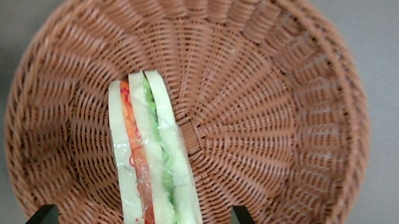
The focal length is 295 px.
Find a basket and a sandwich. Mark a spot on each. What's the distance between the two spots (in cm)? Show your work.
Basket: at (265, 120), depth ≈ 27.2 cm
Sandwich: at (152, 172), depth ≈ 20.9 cm
Gap in the image plane ≈ 10.8 cm
Depth gap = 27.2 - 20.9 = 6.3 cm
Straight-line distance = √(gap in the image plane² + depth gap²) = √(10.8² + 6.3²) = 12.5 cm
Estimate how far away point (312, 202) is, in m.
0.258
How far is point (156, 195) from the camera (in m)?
0.203
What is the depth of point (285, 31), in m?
0.238
